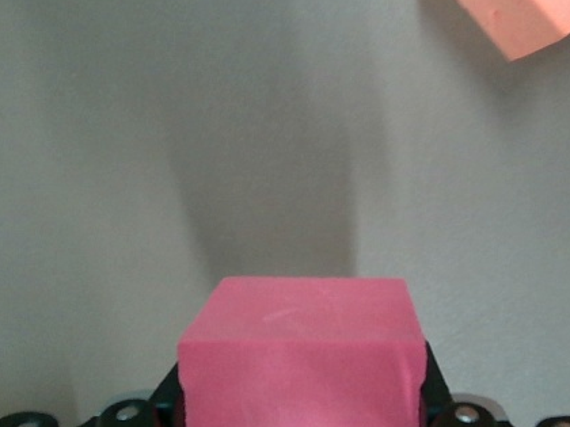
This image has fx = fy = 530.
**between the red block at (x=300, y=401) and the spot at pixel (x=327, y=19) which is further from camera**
The spot at pixel (x=327, y=19).

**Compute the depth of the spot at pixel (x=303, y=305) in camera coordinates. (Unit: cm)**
15.0 cm.

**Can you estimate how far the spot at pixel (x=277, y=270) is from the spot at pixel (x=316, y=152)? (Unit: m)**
0.057 m.

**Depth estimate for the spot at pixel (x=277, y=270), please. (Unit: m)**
0.245 m.

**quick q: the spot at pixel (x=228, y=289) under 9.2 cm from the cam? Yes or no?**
No.

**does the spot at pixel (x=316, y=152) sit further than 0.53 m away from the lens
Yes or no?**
No.

